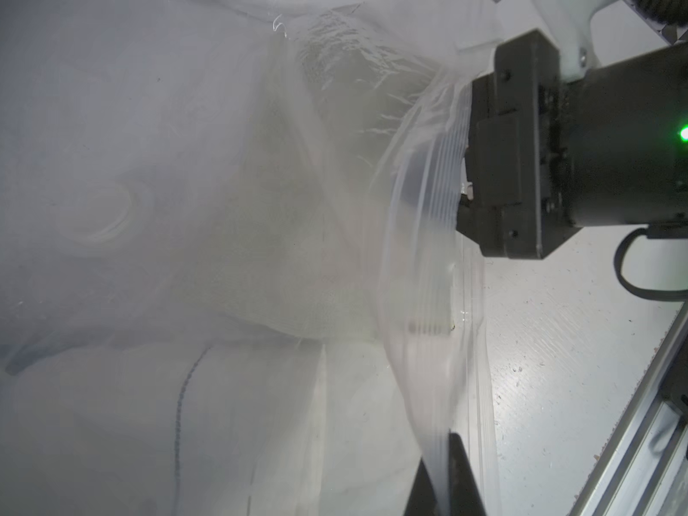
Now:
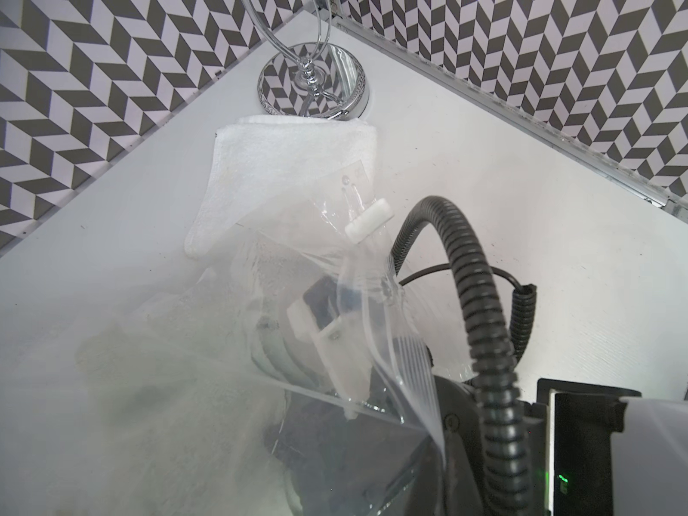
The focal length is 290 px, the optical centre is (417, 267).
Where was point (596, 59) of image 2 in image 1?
out of view
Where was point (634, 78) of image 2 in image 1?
out of view
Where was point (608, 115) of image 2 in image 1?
out of view
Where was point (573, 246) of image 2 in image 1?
hidden
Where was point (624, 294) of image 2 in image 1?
hidden
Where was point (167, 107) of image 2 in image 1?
out of view
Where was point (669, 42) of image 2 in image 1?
out of view
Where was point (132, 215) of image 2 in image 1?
out of view
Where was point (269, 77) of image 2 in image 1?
out of view
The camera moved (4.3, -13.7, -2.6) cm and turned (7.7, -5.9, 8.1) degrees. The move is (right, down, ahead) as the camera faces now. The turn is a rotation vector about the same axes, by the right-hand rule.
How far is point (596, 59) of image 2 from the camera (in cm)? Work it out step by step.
In image 1: out of view, so can't triangulate
Estimated depth ≈ 32.7 cm
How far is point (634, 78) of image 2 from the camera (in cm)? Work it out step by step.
In image 1: out of view, so can't triangulate
Estimated depth ≈ 32.0 cm
